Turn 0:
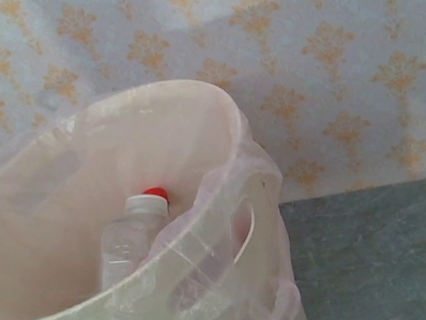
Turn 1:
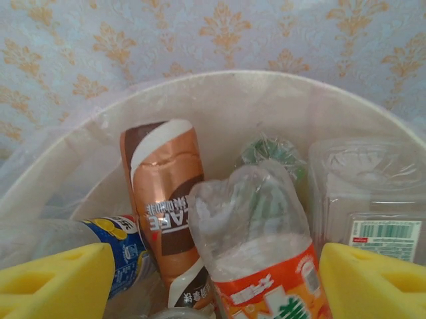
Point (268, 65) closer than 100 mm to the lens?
no

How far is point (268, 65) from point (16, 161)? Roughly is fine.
roughly 556 mm

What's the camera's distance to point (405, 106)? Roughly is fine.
roughly 356 mm

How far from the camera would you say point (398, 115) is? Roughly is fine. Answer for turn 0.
roughly 551 mm

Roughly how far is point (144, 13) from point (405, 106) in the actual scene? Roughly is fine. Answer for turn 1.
roughly 362 mm

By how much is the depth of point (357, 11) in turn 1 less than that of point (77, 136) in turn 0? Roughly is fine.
157 mm

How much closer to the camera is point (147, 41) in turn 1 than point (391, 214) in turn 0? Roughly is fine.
235 mm

